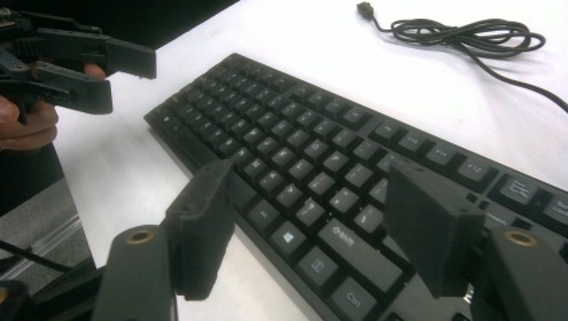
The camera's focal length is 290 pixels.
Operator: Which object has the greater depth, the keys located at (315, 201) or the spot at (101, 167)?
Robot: The spot at (101, 167) is the more distant one.
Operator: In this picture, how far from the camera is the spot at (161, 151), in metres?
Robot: I'd say 0.283m.
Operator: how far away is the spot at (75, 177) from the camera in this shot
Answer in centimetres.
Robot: About 29.3cm.
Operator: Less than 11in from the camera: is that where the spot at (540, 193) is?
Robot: yes
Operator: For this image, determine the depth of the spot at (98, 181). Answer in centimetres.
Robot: The camera is 27.9cm from the spot at (98, 181).
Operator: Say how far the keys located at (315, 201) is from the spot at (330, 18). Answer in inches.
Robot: It's about 11.5in.
